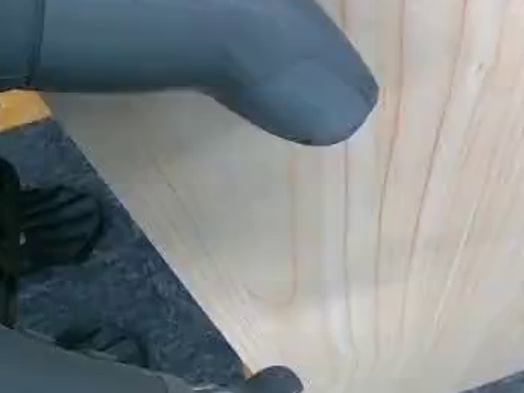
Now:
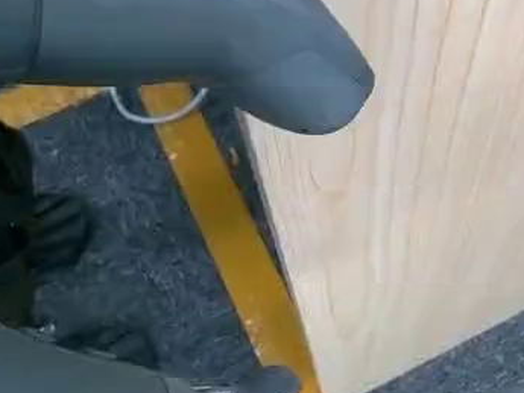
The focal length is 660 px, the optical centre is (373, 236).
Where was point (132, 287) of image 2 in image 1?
[134, 292]
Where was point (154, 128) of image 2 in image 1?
hidden
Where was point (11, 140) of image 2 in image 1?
out of view
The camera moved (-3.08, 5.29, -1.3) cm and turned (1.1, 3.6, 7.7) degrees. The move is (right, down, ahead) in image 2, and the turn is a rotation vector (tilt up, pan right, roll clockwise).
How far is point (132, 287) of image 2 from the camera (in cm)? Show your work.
In image 1: (134, 292)
Lens distortion: small
Without the rotation = (134, 292) rotated by (-1.1, -3.6, -7.7) degrees = (96, 342)
Disparity in y = 342 - 287 = 55 px
Pixels from centre = 342 - 236 = 106 px
Depth = (focal length · move down - pixels from centre · move ahead) / disparity = (660 · 5.29 - 106 · (-1.3)) / 55 = (3491.4 - (-137.8)) / 55 = 3629.2 / 55 = 66.0 cm
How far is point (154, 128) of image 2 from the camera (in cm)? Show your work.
In image 1: hidden, so can't triangulate
Estimated depth ≈ 73.2 cm
